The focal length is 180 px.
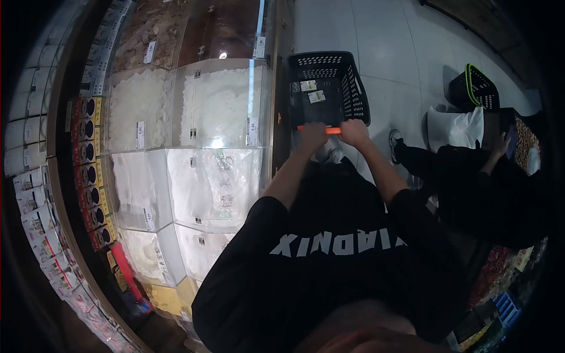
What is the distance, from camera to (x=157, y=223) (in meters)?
0.62

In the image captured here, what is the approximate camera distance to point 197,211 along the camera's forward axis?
25.44 inches

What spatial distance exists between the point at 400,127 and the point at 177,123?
5.250 feet

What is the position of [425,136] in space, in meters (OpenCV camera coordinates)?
(1.290, -0.349, 1.181)

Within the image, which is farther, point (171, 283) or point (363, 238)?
point (171, 283)

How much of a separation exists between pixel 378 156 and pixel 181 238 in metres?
0.87

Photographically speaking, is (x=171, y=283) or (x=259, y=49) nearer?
(x=259, y=49)

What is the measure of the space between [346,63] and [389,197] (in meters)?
0.90

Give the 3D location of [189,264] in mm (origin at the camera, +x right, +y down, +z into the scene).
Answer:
(-473, 461, 786)

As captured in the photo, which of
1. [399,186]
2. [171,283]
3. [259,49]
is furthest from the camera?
[171,283]

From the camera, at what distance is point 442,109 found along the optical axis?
110.2 cm

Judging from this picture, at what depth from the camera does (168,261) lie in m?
0.65

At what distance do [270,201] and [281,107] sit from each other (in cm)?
66.9

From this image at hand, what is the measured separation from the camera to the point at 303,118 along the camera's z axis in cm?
131.2

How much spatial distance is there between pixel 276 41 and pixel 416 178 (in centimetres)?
154.2

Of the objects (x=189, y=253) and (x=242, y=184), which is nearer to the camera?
(x=242, y=184)

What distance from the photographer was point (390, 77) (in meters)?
1.20

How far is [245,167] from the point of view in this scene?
637mm

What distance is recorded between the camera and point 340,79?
116.0 centimetres

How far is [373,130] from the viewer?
1.34 m

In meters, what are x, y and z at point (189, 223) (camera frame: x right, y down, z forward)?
(-0.385, 0.200, 0.688)

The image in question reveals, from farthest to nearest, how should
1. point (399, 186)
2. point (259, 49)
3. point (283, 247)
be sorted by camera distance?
point (259, 49), point (399, 186), point (283, 247)

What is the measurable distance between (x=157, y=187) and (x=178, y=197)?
10.2 centimetres
